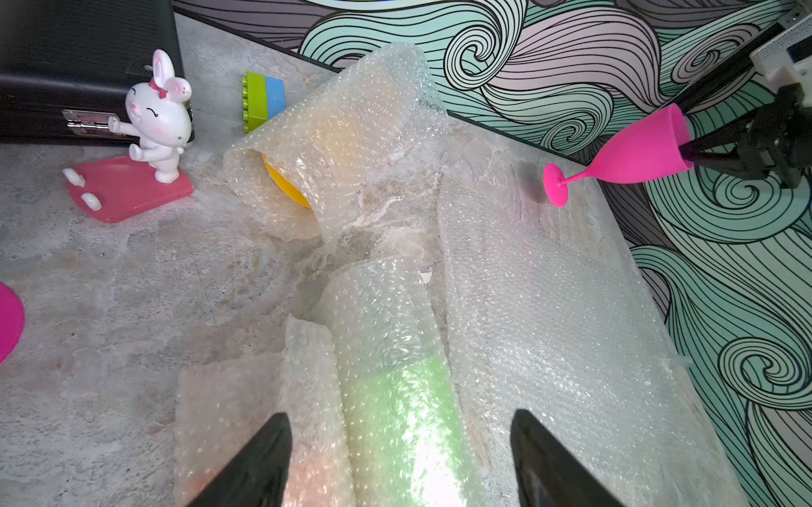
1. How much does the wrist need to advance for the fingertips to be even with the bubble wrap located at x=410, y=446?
53 mm
